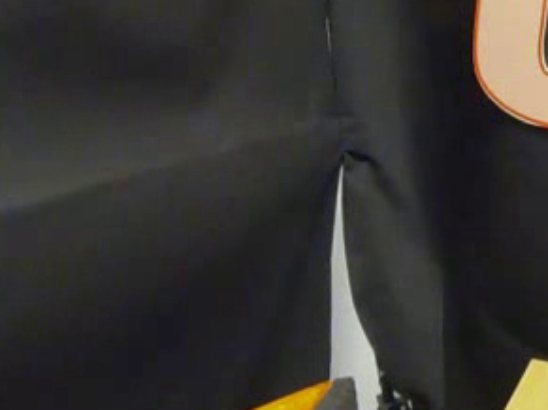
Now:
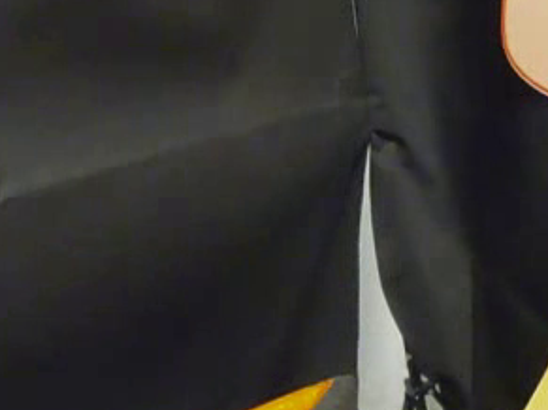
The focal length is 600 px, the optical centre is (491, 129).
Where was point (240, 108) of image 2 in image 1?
[215, 127]
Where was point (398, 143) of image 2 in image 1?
[370, 164]
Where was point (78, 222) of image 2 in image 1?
[58, 240]
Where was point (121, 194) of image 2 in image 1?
[100, 213]
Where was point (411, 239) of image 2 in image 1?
[383, 258]
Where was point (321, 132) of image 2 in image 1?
[295, 152]
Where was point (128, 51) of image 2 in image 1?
[108, 71]
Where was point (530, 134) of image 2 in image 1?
[500, 156]
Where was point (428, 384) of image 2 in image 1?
[400, 400]
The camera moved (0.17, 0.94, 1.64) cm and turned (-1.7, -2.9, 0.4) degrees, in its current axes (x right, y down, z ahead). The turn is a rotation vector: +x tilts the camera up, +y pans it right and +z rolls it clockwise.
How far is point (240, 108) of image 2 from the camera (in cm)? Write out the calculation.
In image 1: (215, 127)
Lens distortion: too large to triangulate
Estimated depth: about 71.4 cm
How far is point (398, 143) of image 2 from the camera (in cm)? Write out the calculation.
In image 1: (370, 164)
Lens distortion: small
Corrected for the turn = (370, 164) rotated by (1.7, 2.9, -0.4) degrees = (402, 147)
Disparity in x = 402 - 398 = 4 px, too small to triangulate
Estimated depth: about 105.3 cm
